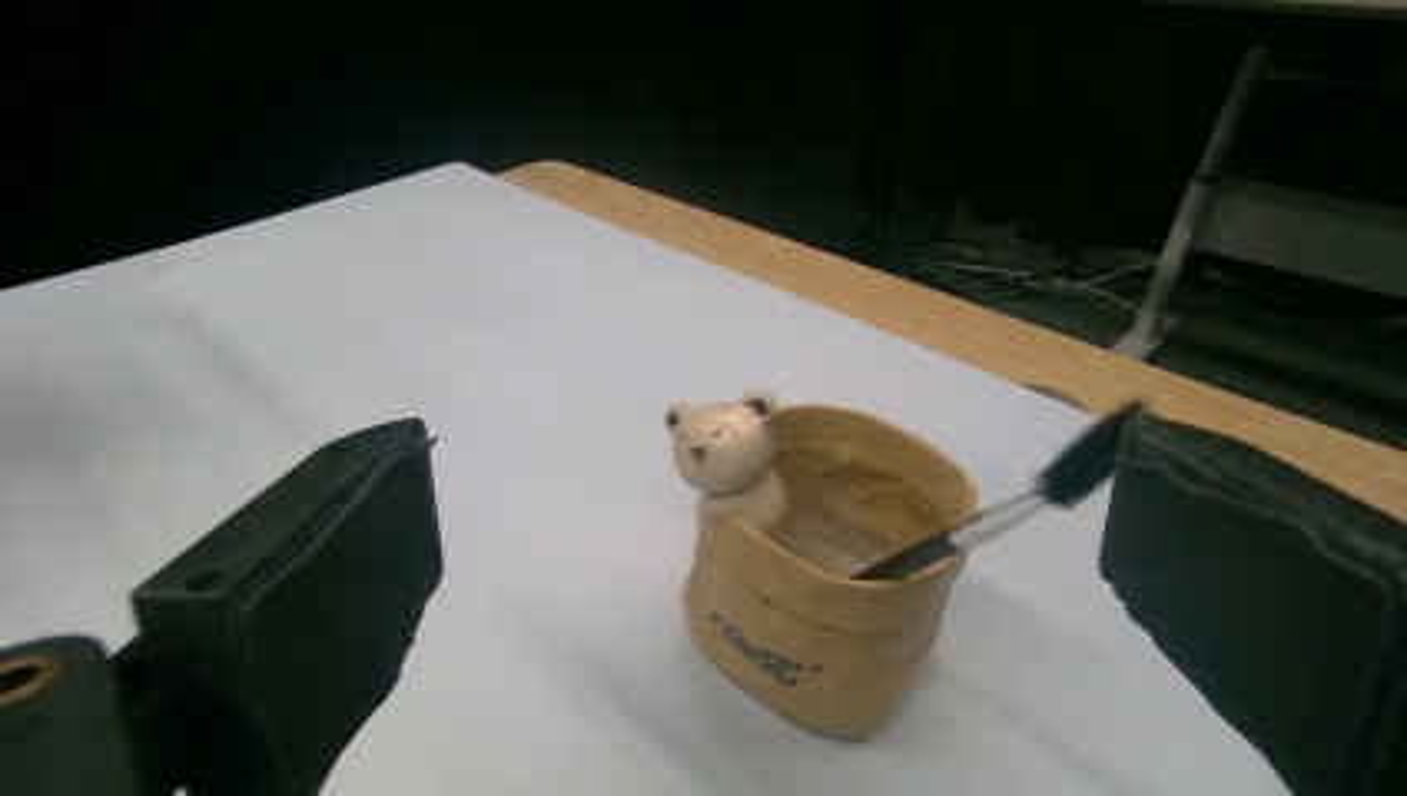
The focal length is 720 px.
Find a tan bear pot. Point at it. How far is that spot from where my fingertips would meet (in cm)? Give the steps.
Where the fingertips would meet: pixel (759, 439), depth ~ 11.2 cm
Tan bear pot: pixel (817, 638), depth ~ 19.7 cm
Ahead = object depth - fingertip depth = 19.7 - 11.2 = 8.5 cm
Right of the fingertips ~ 2.3 cm
Down from the fingertips ~ 5.9 cm
Distance = sqrt(ahead**2 + right**2 + down**2) = sqrt(8.5**2 + 2.3**2 + 5.9**2) = 10.6 cm
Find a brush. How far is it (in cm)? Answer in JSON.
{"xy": [954, 542], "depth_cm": 19.3}
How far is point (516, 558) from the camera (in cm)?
29.0
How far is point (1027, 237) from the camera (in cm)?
208.0
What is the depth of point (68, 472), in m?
0.338
